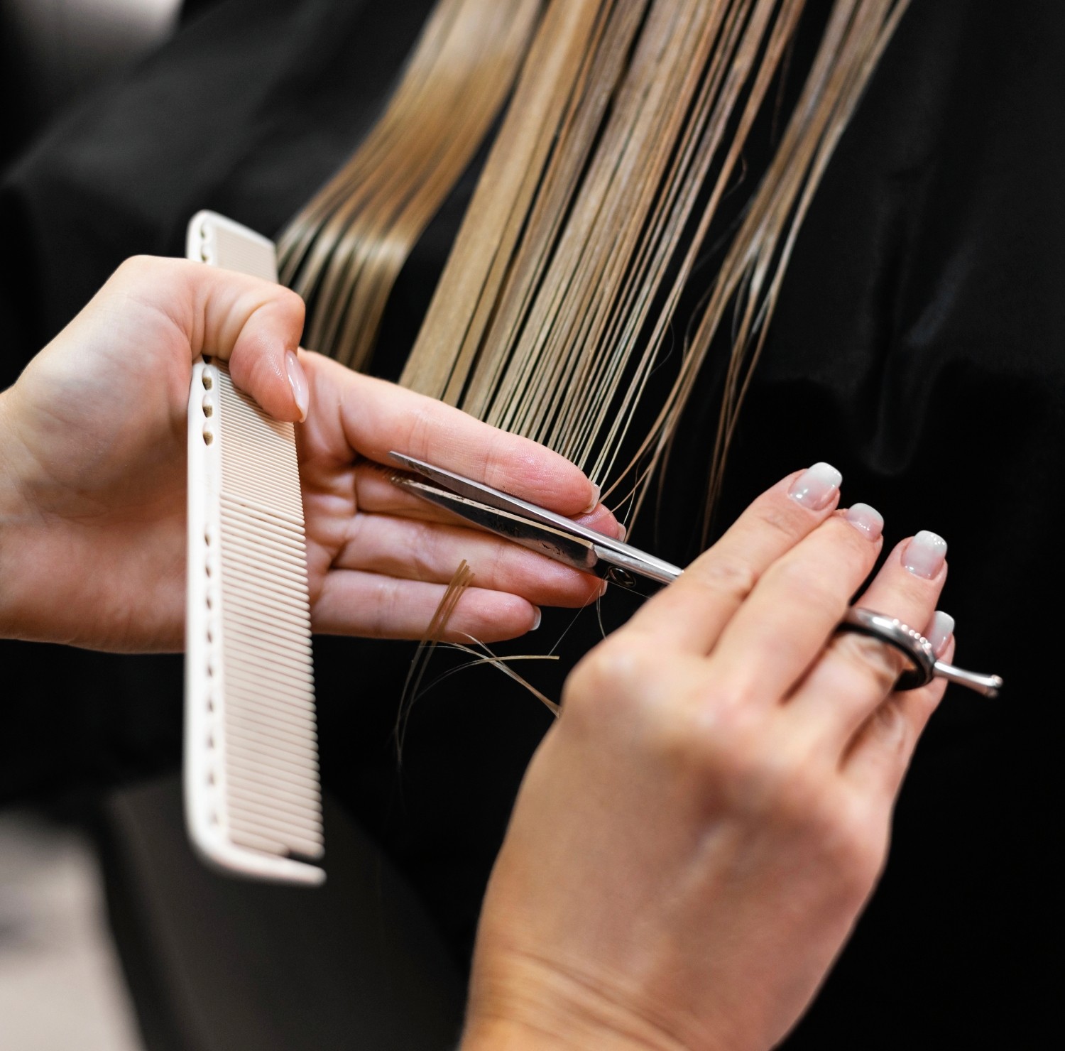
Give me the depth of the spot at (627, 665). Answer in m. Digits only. 0.317
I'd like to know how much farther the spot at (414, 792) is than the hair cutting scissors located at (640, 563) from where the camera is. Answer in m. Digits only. 0.062
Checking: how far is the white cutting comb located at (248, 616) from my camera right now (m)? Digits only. 0.353
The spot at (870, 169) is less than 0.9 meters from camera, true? yes
